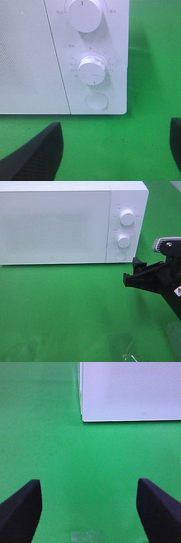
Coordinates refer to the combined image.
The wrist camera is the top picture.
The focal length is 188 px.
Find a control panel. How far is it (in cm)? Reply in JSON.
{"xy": [119, 85], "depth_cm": 27.4}
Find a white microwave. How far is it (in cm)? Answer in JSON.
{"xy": [27, 57], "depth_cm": 25.3}
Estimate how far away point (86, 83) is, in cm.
25.4
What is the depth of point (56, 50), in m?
0.24
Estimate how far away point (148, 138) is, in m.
0.29
